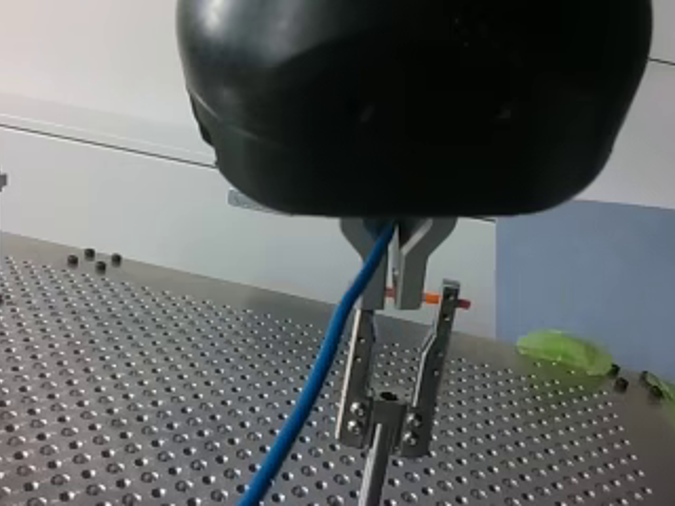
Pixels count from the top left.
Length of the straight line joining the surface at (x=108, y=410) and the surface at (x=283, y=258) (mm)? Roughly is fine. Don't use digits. seven hundred twenty-eight millimetres
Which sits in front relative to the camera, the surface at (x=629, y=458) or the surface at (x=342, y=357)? the surface at (x=629, y=458)
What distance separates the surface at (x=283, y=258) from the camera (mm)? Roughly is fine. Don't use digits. one thousand one hundred twenty-three millimetres
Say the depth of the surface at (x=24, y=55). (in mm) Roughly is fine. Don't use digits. one thousand three hundred seventy-nine millimetres
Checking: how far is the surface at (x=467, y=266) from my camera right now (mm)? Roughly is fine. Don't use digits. one thousand sixty-four millimetres
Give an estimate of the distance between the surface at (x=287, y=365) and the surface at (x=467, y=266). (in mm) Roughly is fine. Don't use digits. six hundred twenty-five millimetres
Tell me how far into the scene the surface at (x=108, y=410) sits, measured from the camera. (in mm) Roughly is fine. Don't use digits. four hundred two millimetres
